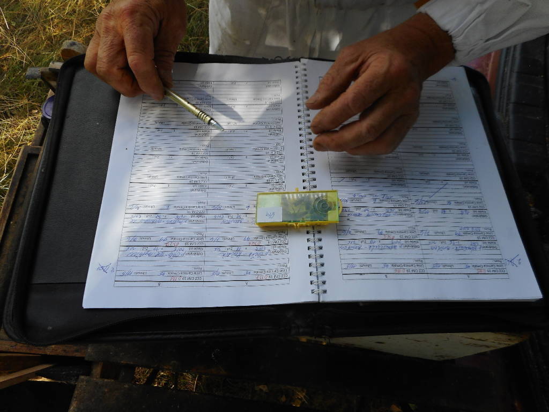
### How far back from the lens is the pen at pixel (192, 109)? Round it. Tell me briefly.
Estimated at 47 cm.

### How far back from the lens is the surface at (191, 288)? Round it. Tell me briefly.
Estimated at 40 cm.

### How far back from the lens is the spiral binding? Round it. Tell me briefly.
Estimated at 46 cm.

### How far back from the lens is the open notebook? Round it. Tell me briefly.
Estimated at 47 cm.

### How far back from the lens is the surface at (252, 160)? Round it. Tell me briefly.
Estimated at 47 cm.

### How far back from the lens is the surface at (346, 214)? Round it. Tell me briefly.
Estimated at 44 cm.

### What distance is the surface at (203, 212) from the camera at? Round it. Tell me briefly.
Looks like 43 cm.

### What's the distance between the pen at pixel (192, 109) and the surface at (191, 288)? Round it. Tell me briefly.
Somewhere around 20 cm.

